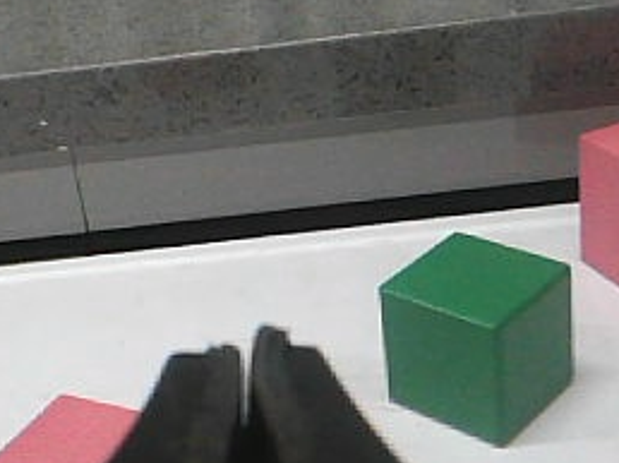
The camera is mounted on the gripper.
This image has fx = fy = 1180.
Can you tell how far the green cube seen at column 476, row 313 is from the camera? 390 millimetres.
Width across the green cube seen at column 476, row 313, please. 71 millimetres.
